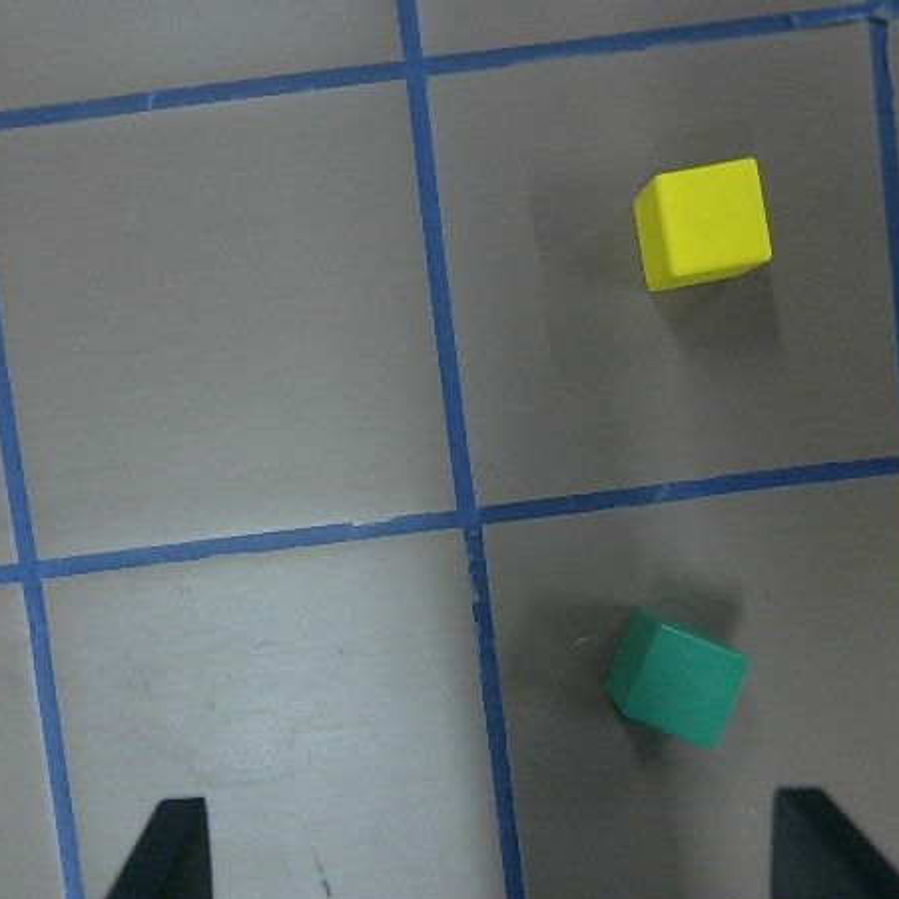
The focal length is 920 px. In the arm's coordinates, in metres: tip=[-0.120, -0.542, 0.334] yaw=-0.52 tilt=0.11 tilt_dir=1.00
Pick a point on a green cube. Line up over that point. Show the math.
Green cube: pixel (678, 678)
Going straight down, the gripper lands at: (437, 585)
Offset right in the picture ≈ 0.115 m
Offset up in the picture ≈ -0.042 m
Picture right, in the arm's axes = (cos(yaw), sin(yaw)) = (cos(-0.52), sin(-0.52)) = (0.868, -0.497)
Picture up, in the arm's axes = (-sin(yaw), cos(yaw)) = (0.497, 0.868)
Move = offset right × picture right + offset up × picture up = 0.115 × (0.868, -0.497) + (-0.042) × (0.497, 0.868) = (0.079, -0.094) m
New position = tip + move = (-0.120, -0.542) + (0.079, -0.094) = (-0.041, -0.636) m
Length of the move = √(0.079² + (-0.094)²) = 0.123 m
Lined up already (within 0.02 m)? 0.123 ≥ 0.02, so no
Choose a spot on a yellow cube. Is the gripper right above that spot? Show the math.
Yellow cube: pixel (702, 222)
Going straight down, the gripper lands at: (437, 585)
Offset right in the picture ≈ 0.128 m
Offset up in the picture ≈ 0.178 m
Picture right, in the arm's axes = (cos(yaw), sin(yaw)) = (cos(-0.52), sin(-0.52)) = (0.868, -0.497)
Picture up, in the arm's axes = (-sin(yaw), cos(yaw)) = (0.497, 0.868)
Move = offset right × picture right + offset up × picture up = 0.128 × (0.868, -0.497) + 0.178 × (0.497, 0.868) = (0.200, 0.091) m
New position = tip + move = (-0.120, -0.542) + (0.200, 0.091) = (0.080, -0.451) m
Length of the move = √(0.200² + 0.091²) = 0.220 m
Lined up (within 0.02 m)? 0.220 ≥ 0.02, so no
